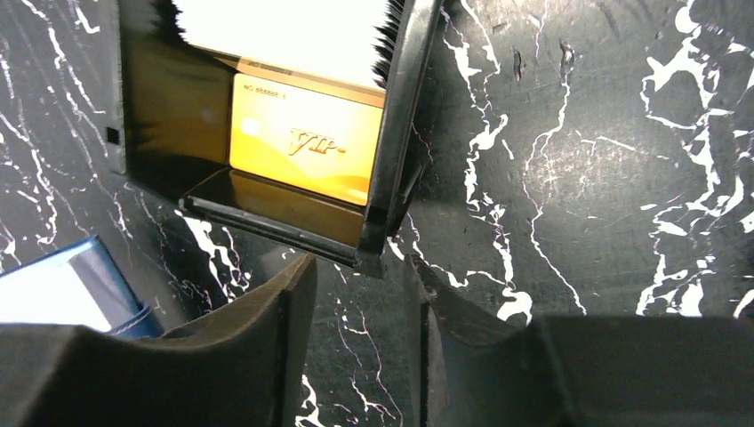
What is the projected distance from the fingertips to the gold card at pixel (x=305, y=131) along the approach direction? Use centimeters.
Estimated 9.0 cm.
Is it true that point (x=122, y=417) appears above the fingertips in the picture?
No.
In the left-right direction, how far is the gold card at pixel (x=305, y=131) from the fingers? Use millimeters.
31 mm to the left to line up with the gold card at pixel (x=305, y=131).
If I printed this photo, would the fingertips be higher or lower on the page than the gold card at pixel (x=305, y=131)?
The fingertips are lower in the photo.
